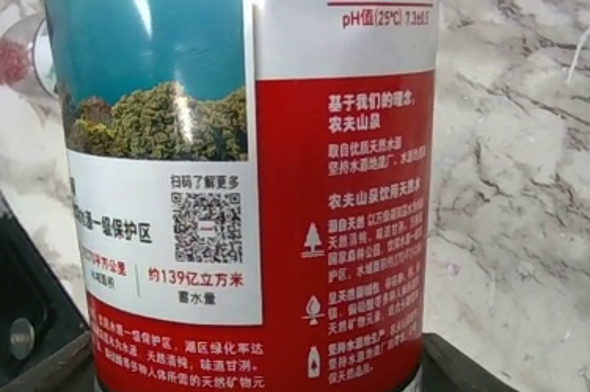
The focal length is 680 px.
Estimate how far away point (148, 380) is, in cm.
10.9
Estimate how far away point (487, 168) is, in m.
0.31
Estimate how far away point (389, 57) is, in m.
0.10
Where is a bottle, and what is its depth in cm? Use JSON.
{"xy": [245, 27], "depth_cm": 8.9}
